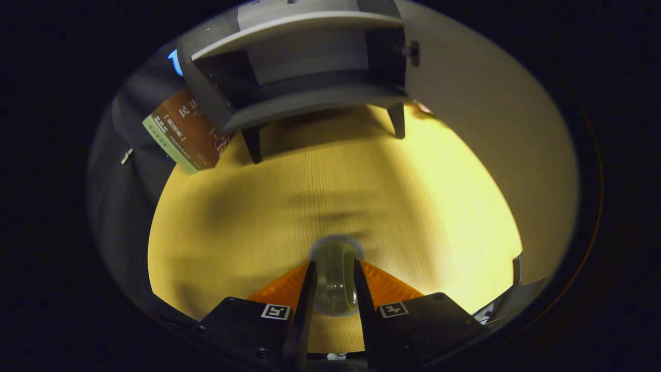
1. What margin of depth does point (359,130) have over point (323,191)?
0.07 metres more distance.
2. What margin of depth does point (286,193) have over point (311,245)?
0.05 metres more distance.
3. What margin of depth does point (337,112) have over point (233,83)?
0.17 metres more distance.
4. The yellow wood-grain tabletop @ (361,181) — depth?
Roughly 0.29 metres from the viewpoint.
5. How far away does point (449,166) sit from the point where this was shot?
Looks like 0.29 metres.
